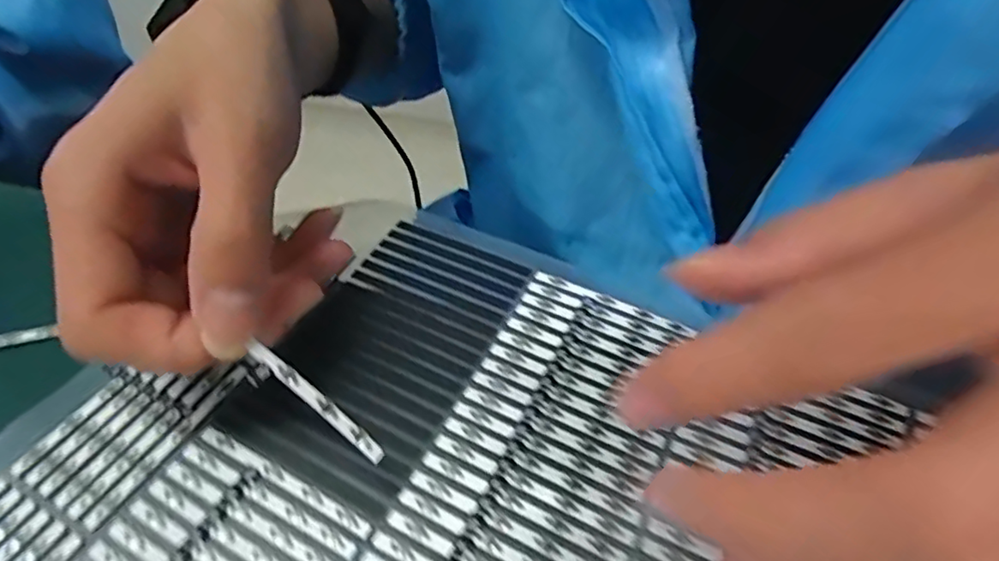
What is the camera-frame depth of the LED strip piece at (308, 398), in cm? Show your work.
Edge pixels: (249, 343), (382, 458)
Real size parallel to the image plane ≈ 4.8 cm
Apparent size = sqrt((382 - 249)^2 + (458 - 343)^2) = 176 px
Focal length ≈ 610 px
Depth = focal length * real size / apparent size = 610 * 4.8 / 176 = 16.6 cm
